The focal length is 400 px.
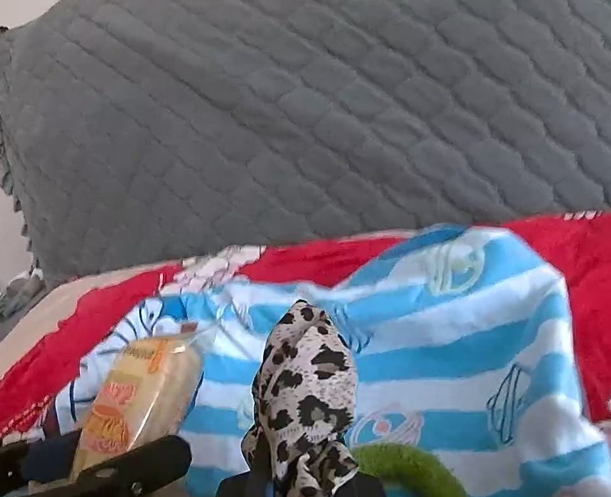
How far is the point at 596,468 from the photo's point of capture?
7.9 cm

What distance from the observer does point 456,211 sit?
0.426m

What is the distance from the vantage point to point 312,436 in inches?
3.29

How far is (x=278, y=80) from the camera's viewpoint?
17.59 inches

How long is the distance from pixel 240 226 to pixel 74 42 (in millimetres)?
440

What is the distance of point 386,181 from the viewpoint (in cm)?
44.4

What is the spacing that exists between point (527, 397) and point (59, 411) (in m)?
0.267

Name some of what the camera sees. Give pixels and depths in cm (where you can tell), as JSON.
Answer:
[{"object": "leopard-print scrunchie", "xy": [306, 399], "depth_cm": 8.7}, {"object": "green hair ring", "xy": [425, 478]}]

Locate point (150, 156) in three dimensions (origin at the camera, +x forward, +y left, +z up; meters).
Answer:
(0.530, 0.219, 0.142)

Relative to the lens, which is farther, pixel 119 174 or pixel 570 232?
pixel 119 174

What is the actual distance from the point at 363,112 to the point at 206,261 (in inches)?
9.58

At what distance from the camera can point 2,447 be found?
116 mm

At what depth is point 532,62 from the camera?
13.82 inches

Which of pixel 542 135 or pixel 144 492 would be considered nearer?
pixel 144 492

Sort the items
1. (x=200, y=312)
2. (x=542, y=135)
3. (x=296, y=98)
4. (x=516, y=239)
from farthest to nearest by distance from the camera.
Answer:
(x=296, y=98) → (x=542, y=135) → (x=200, y=312) → (x=516, y=239)

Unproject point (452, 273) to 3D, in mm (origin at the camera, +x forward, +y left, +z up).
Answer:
(200, -78, -11)

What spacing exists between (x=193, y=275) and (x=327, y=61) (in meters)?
0.287

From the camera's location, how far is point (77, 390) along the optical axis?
220mm
